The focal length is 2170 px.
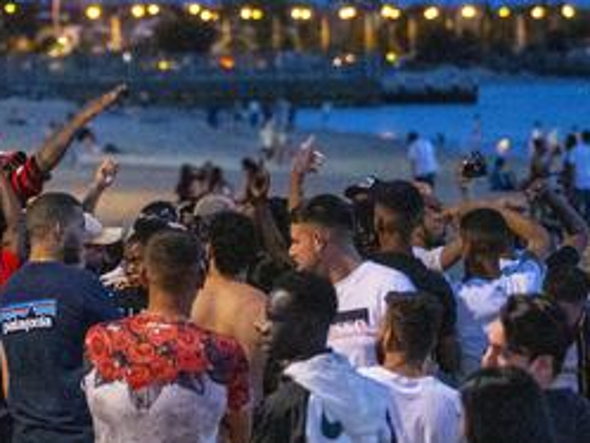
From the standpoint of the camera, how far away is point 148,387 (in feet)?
23.1

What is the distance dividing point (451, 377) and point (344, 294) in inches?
31.9

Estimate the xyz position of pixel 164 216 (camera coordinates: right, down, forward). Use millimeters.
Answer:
(-664, -25, 11048)

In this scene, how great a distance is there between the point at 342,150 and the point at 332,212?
62.3 metres

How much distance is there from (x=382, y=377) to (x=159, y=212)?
4496mm

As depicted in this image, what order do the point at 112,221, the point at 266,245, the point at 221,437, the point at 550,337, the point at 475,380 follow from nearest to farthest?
1. the point at 475,380
2. the point at 550,337
3. the point at 221,437
4. the point at 266,245
5. the point at 112,221

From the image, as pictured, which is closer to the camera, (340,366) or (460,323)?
(340,366)

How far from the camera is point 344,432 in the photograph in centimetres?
654

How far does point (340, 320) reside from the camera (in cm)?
803

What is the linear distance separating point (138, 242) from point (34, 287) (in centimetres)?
158

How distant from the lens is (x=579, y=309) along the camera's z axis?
28.0 feet

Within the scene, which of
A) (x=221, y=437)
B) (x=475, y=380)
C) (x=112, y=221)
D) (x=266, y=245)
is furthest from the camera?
(x=112, y=221)

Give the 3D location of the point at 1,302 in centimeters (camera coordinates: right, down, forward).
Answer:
(-116, 32, 850)

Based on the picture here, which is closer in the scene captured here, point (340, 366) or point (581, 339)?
point (340, 366)

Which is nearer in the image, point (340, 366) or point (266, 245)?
point (340, 366)

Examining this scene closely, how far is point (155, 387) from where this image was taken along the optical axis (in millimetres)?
7028

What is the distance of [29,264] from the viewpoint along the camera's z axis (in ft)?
27.8

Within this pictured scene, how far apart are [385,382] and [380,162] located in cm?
5382

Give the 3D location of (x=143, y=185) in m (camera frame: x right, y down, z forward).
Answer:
(-2.91, -0.68, 41.55)

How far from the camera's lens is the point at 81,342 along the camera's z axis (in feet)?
27.7

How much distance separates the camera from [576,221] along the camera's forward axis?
11.4m

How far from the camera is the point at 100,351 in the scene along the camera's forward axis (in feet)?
23.3

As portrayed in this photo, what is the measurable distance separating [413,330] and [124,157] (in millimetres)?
54453
